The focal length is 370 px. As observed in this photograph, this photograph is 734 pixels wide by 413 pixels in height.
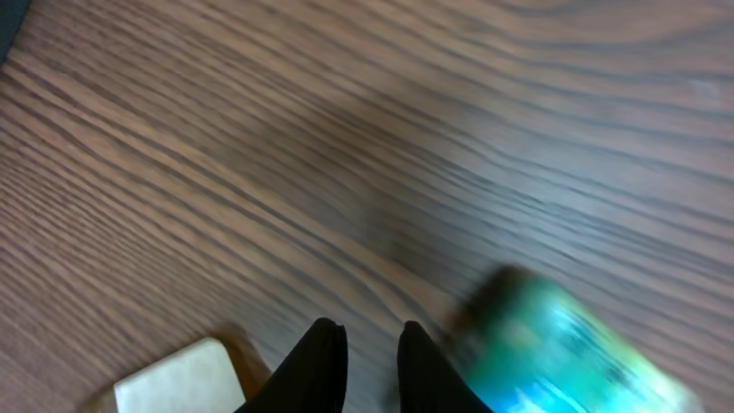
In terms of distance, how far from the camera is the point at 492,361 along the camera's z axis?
0.408 ft

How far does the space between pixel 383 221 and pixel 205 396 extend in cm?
9.6

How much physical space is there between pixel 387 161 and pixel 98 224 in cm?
12.0

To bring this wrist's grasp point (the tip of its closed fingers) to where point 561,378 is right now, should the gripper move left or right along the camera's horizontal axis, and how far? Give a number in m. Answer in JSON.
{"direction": "right", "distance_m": 0.063}

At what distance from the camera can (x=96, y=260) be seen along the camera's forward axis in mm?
149

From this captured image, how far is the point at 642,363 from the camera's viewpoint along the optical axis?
121 millimetres

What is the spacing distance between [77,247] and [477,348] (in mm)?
162

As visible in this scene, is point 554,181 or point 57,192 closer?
point 554,181

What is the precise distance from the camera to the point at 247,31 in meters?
0.141

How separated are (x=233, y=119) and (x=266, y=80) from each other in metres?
0.019

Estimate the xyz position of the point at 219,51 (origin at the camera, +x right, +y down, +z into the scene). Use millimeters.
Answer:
(-57, -60, 142)

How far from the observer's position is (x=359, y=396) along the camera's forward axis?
13.4 centimetres

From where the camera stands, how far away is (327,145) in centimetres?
13.6

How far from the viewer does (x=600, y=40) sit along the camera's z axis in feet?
0.406

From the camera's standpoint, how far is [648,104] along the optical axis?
122mm

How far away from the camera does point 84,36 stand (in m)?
0.151

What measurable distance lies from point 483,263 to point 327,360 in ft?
0.232

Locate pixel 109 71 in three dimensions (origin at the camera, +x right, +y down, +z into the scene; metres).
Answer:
(-0.104, -0.055, 0.149)

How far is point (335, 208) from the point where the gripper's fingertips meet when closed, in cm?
5.4

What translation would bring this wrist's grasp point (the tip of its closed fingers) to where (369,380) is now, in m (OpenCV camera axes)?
(0.002, 0.029, 0.039)

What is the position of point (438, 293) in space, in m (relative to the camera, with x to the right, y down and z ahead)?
(0.025, 0.030, 0.131)

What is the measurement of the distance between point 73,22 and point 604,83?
0.205m

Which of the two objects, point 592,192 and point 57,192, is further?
point 57,192

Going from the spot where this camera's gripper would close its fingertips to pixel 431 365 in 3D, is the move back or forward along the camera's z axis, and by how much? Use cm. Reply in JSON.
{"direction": "back", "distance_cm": 2.6}
